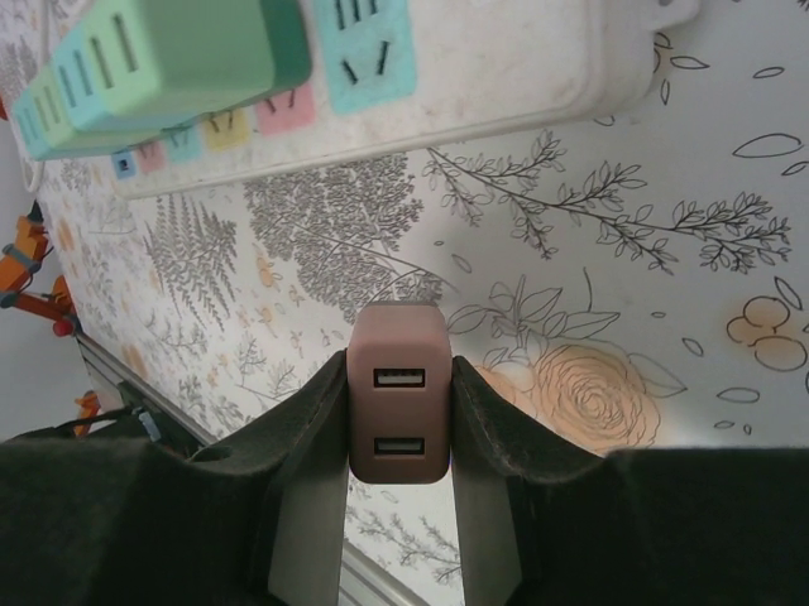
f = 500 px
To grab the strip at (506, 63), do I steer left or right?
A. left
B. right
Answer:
B.
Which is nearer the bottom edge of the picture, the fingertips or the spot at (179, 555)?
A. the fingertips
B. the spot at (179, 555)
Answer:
B.
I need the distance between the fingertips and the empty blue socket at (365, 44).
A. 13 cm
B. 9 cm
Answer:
B.
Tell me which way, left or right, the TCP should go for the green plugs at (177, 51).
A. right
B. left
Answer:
B.
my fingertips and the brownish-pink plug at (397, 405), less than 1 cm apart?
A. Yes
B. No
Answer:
B.
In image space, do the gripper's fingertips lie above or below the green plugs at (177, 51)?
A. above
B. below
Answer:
B.
